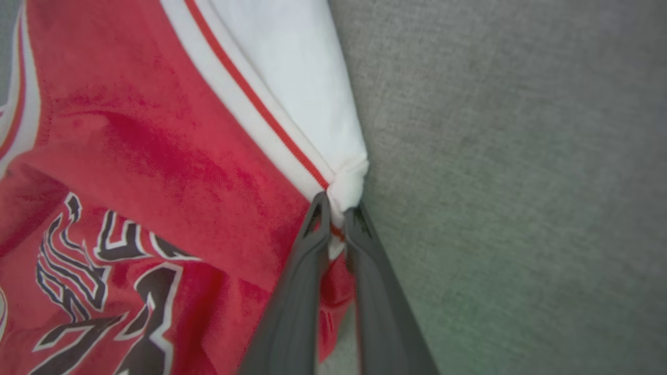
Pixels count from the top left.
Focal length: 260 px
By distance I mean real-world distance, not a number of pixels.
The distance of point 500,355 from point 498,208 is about 5.7 centimeters.
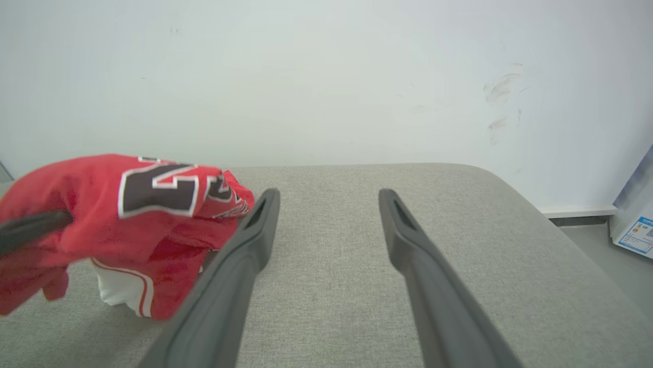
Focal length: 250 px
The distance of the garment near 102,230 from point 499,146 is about 79.5 centimeters.
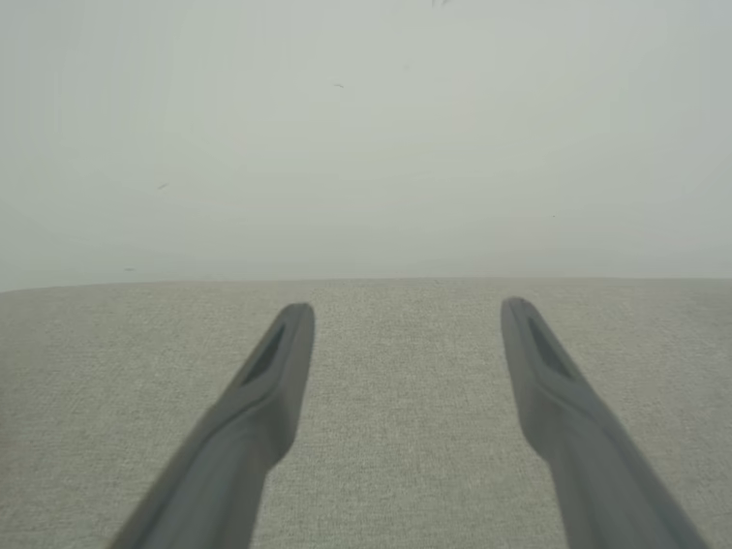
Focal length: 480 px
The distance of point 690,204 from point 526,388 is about 67.0 centimeters.
